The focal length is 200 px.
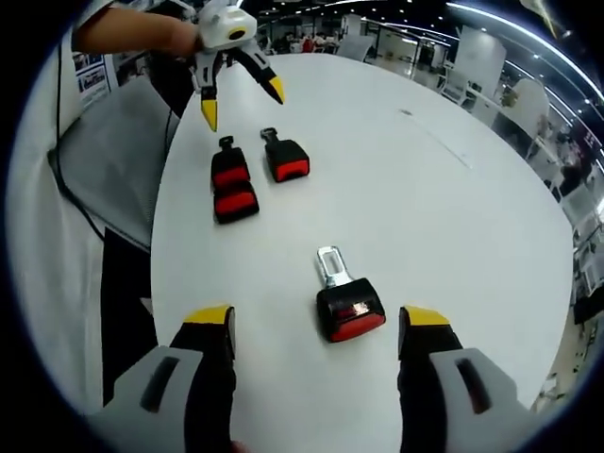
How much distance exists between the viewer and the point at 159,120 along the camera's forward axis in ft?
1.10

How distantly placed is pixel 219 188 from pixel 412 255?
24.3 centimetres

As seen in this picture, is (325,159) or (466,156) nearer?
(325,159)

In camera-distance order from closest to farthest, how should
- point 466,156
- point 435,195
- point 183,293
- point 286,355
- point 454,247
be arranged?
1. point 286,355
2. point 183,293
3. point 454,247
4. point 435,195
5. point 466,156

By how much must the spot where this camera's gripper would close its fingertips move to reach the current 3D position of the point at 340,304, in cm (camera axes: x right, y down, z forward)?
(2.2, 0.0, 2.5)

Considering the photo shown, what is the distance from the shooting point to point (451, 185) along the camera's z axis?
0.30 m

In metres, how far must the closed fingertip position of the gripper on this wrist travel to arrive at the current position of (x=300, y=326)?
0.04

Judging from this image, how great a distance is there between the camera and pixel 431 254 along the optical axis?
20.8 centimetres

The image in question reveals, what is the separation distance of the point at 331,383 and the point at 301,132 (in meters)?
0.39

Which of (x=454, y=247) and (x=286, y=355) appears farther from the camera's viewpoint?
(x=454, y=247)

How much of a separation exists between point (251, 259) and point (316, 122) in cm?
33.2

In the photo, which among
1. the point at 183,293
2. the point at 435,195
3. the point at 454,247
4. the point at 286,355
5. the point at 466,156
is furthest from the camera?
the point at 466,156

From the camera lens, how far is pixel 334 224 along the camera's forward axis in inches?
9.08

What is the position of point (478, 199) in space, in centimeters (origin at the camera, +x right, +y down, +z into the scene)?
(33.2, -5.3, 28.3)

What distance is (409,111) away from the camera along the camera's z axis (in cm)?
49.3

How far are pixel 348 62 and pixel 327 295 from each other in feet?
4.33

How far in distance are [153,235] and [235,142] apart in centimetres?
22.3

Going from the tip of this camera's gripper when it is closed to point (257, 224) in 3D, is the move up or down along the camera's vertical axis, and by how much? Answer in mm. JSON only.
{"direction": "up", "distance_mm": 65}

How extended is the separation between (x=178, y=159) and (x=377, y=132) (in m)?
0.41

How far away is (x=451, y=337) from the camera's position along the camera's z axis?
0.202 ft

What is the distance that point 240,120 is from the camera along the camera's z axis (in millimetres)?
390

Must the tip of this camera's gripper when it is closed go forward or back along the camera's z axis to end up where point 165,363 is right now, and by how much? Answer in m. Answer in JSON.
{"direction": "back", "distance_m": 0.080}

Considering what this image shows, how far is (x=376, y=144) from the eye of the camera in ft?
1.16

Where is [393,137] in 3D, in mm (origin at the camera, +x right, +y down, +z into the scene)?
(190, -198, 383)

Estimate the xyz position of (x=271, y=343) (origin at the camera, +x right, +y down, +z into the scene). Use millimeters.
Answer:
(-31, 101, 150)

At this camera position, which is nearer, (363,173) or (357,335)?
(357,335)

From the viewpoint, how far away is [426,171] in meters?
0.31
